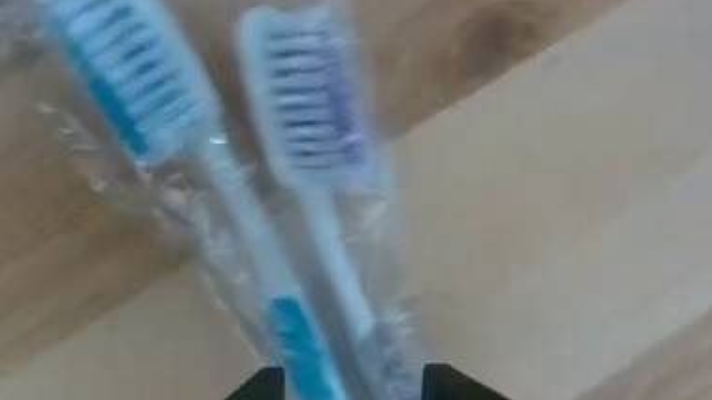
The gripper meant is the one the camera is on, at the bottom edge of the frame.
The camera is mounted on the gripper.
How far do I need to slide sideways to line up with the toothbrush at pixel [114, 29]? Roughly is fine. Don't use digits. four centimetres to the left
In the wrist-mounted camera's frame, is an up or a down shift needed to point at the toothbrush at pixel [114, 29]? up
